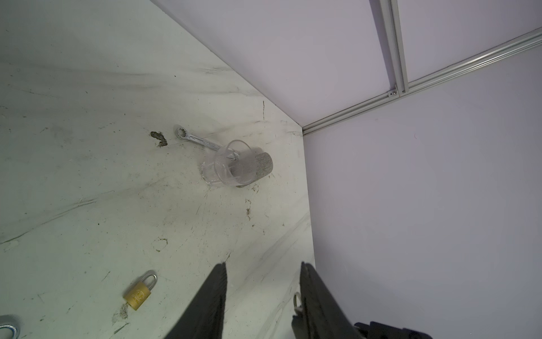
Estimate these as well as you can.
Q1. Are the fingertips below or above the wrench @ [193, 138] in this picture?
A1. below

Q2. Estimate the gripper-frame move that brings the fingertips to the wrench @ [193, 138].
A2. left: 14.6 cm, down: 4.0 cm and forward: 32.1 cm

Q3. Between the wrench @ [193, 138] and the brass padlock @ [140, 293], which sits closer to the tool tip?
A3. brass padlock

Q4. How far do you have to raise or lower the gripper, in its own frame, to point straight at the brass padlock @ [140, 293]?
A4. down: 17.8 cm

